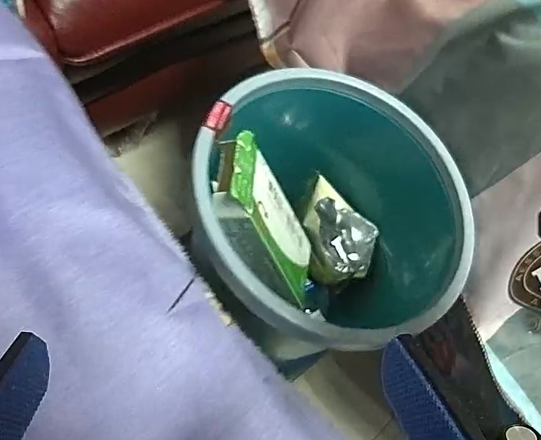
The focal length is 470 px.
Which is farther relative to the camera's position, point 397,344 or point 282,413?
point 282,413

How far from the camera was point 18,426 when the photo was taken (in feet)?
0.278

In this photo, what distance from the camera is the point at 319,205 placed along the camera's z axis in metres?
0.476

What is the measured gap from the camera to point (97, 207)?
0.696ft

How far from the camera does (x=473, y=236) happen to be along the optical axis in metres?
0.358

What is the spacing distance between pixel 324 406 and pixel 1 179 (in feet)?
2.076

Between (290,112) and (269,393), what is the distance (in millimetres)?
269

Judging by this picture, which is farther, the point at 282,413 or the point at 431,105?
the point at 431,105

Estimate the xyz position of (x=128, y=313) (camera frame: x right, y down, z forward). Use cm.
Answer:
(-6.2, 4.1, 19.4)

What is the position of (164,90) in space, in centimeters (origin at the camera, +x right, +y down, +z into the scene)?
(-15.3, -19.1, 65.1)

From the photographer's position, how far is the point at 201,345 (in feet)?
0.661

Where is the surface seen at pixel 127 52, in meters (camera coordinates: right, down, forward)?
(-0.161, -0.194, 0.493)

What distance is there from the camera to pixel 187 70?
0.646 m

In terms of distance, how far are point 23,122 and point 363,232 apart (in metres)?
0.352

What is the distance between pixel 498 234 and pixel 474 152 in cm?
7.6

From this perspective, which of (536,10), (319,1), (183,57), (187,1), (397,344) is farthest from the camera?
(183,57)

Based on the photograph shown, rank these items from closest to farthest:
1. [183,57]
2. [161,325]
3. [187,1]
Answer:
[161,325] → [187,1] → [183,57]

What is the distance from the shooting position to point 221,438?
183 mm

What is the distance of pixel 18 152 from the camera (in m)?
0.208

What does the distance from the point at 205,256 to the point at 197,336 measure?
108 millimetres

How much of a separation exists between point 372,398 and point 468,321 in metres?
0.394

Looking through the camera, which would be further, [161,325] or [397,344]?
[161,325]

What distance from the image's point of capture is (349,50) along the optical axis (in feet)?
1.355
